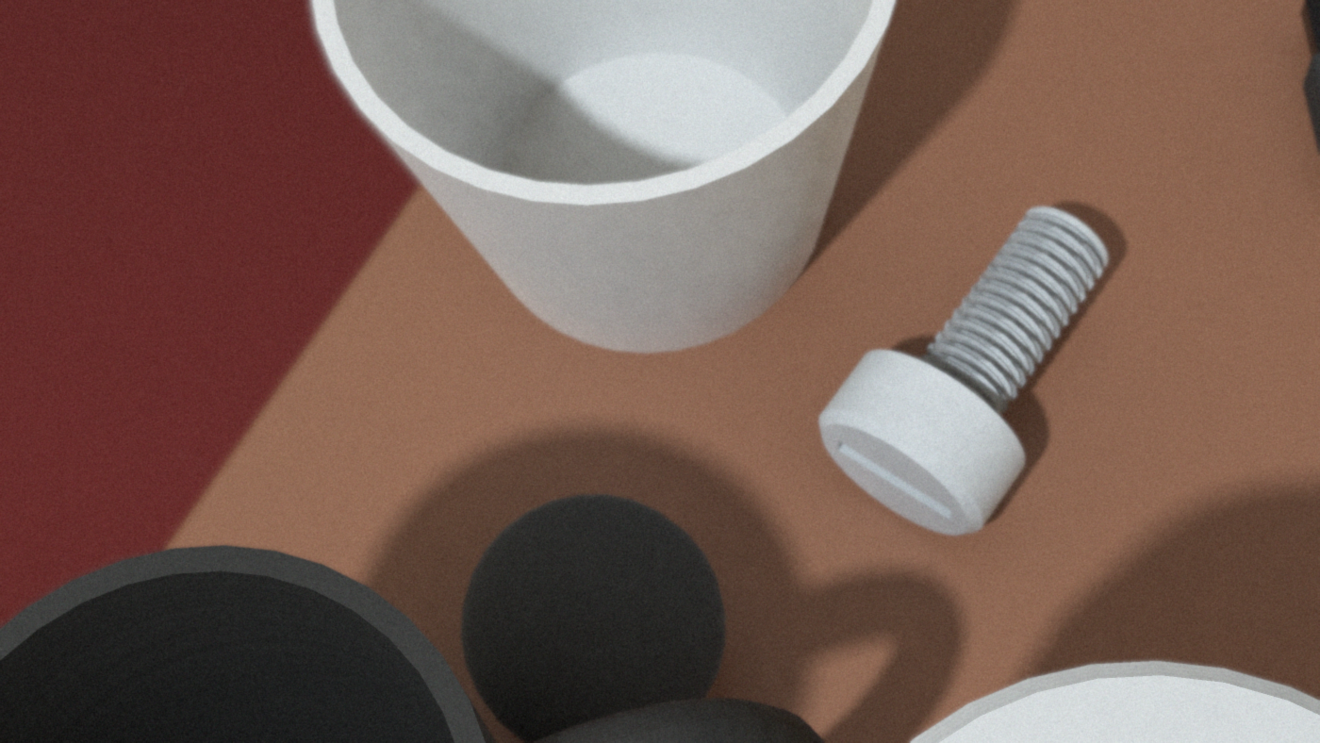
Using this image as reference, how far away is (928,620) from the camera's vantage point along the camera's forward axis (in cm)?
34.3

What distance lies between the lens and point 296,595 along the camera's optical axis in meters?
0.238

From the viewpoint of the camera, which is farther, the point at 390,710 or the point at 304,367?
the point at 304,367

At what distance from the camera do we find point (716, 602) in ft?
1.048

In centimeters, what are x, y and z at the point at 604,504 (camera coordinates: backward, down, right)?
(-32.0, 2.0, -0.8)

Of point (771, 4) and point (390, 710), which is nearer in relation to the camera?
point (390, 710)

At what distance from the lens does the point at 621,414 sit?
0.362m

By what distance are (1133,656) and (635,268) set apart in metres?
0.099

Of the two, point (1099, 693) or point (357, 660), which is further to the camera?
point (357, 660)

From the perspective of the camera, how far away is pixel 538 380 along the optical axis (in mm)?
366

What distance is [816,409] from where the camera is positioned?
35.9 centimetres

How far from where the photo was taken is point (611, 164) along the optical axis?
37.7cm

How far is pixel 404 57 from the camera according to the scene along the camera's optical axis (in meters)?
0.338

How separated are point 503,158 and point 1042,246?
97mm

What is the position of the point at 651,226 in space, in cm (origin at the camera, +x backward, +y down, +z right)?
(-30.2, -2.0, -0.1)

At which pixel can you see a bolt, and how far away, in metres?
(956, 392), 0.326 metres

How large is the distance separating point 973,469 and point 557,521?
0.063 meters

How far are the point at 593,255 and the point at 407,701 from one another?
3.02 inches
